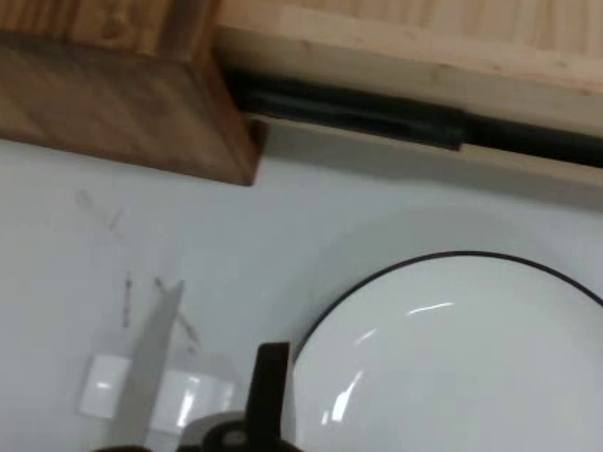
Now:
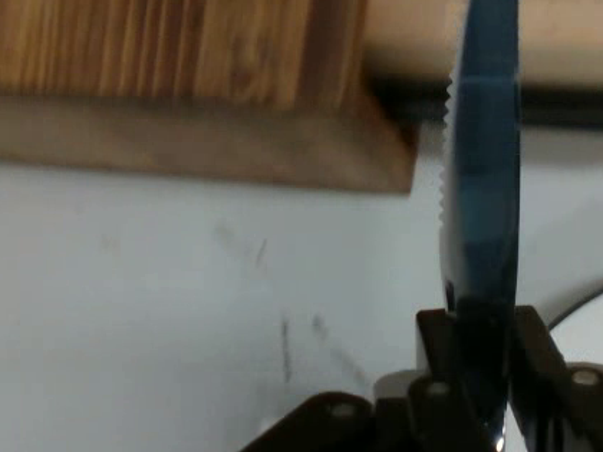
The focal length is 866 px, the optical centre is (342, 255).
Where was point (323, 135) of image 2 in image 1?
[175, 97]
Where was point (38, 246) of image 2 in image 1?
out of view
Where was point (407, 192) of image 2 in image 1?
[250, 184]
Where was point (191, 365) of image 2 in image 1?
[37, 311]
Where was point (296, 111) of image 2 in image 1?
[152, 65]
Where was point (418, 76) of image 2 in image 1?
[260, 67]
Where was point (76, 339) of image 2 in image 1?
out of view
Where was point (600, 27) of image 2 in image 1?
[395, 41]
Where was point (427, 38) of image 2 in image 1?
[265, 29]
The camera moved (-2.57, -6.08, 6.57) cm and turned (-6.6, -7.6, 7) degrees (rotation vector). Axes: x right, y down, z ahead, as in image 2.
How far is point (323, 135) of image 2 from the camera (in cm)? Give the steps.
Same point in image 1: (175, 97)
Lens distortion: small
Corrected for the turn = (175, 97) rotated by (6.6, 7.6, -7) degrees = (265, 10)
Shift in y = 10 − 135 = -125 px
Pixels from centre = 10 − 255 = -245 px
Depth = (focal length × move down − pixels from centre × move ahead) / shift = (866 × (-6.08) − (-245) × 6.57) / (-125) = (-5265.28 − (-1609.65)) / (-125) = -3655.63 / (-125) = 29.2 cm
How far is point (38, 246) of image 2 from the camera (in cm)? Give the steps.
Same point in image 1: out of view, so can't triangulate
Estimated depth ≈ 43.5 cm
